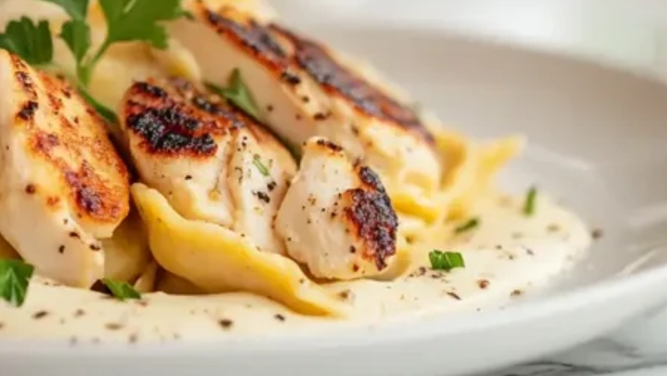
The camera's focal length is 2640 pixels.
### Compute the depth of the seared chicken piece at (311,92) in camera coordinates.
The camera is 57.0 cm from the seared chicken piece at (311,92).

